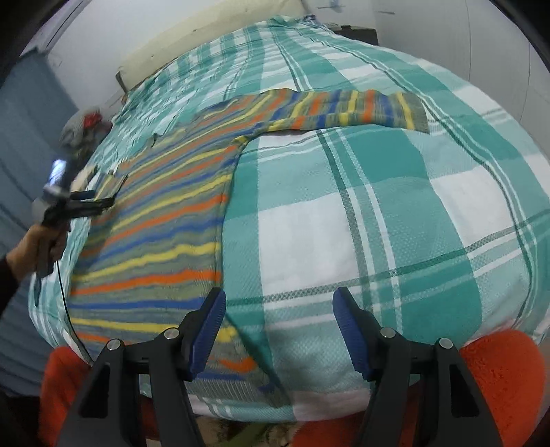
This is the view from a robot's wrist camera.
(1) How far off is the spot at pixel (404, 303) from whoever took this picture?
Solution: 0.130 m
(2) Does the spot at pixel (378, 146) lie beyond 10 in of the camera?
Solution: No
